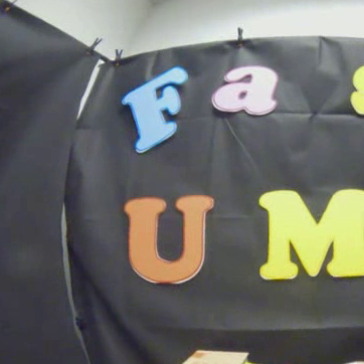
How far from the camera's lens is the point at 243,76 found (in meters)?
1.209

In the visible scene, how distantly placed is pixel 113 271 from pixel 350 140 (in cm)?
97.5

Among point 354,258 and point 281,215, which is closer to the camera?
point 354,258

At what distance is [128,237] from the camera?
118.2cm

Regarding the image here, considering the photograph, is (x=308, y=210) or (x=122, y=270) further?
(x=122, y=270)

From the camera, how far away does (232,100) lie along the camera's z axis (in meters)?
1.183

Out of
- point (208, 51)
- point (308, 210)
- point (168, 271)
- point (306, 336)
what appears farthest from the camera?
point (208, 51)

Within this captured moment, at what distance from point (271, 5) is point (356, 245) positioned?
1322 millimetres

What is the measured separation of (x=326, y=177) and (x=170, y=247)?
577 mm

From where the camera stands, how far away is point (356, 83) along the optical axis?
100.3cm

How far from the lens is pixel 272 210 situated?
0.974 metres

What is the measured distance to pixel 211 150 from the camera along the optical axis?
1138mm

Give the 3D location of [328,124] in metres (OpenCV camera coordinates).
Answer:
(0.467, -0.231, 0.995)

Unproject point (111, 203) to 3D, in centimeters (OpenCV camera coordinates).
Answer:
(-28.6, 7.6, 123.6)

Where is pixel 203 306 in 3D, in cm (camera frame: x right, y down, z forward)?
(4.2, 43.4, 95.8)

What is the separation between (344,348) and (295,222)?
0.461 m

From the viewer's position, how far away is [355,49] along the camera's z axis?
3.429ft

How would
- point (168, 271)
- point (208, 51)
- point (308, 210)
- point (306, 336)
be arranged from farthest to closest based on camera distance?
point (208, 51) → point (168, 271) → point (308, 210) → point (306, 336)

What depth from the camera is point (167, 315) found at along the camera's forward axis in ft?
3.293

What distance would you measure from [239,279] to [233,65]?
3.052ft

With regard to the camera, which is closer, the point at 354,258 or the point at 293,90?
the point at 354,258

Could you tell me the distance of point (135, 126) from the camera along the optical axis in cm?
133.7

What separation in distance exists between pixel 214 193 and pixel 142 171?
1.066 ft
